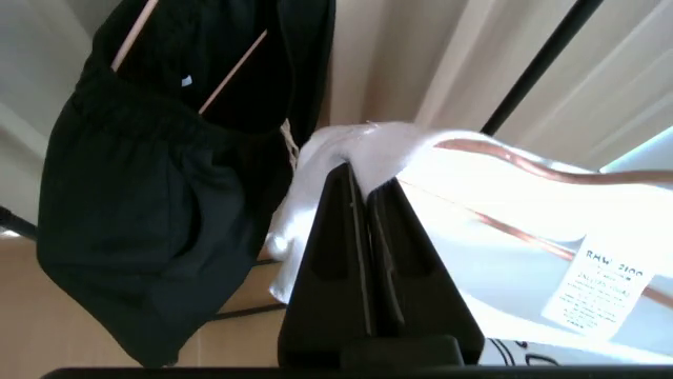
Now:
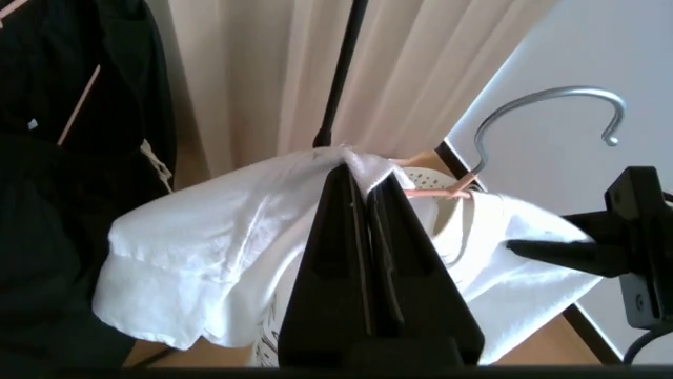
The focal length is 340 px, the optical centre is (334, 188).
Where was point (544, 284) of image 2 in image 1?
out of view
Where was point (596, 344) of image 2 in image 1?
out of view
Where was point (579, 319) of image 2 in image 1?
out of view
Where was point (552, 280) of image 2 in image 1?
out of view
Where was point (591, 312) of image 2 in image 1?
out of view
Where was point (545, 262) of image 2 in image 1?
out of view
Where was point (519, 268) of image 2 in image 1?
out of view
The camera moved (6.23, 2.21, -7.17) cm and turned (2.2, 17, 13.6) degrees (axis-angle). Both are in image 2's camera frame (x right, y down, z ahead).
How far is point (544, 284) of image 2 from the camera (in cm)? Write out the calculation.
Same point in image 1: out of view, so can't triangulate
Depth by eye ≈ 31.3 cm
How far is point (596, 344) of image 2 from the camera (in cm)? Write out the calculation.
Same point in image 1: out of view, so can't triangulate
Depth by eye ≈ 130.1 cm
